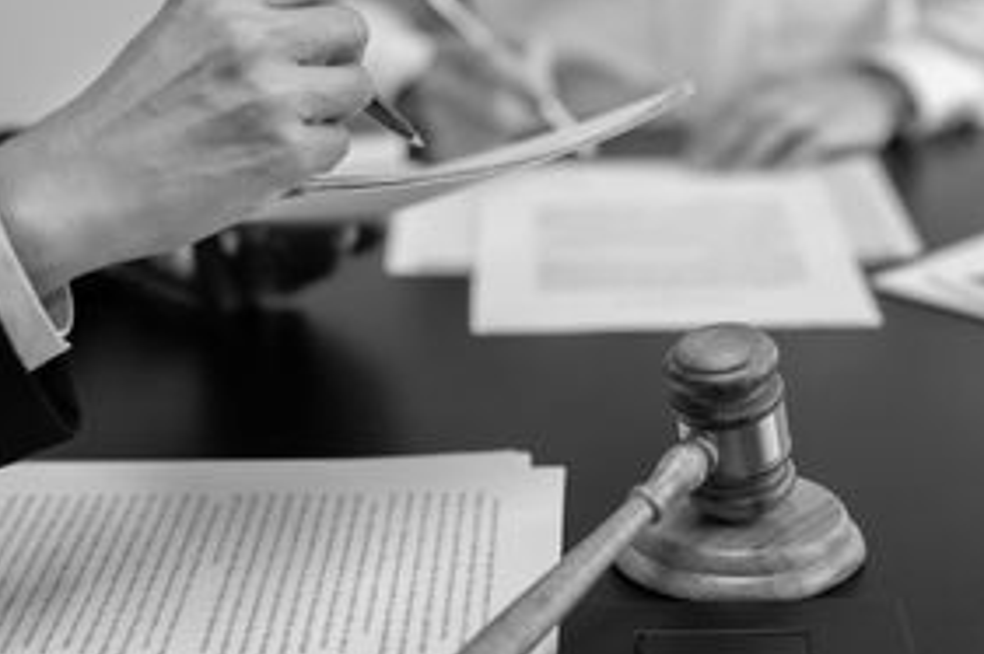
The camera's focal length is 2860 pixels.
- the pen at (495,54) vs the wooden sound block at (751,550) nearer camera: the wooden sound block
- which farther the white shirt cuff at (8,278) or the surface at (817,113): the surface at (817,113)
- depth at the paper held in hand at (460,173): 1.18 m
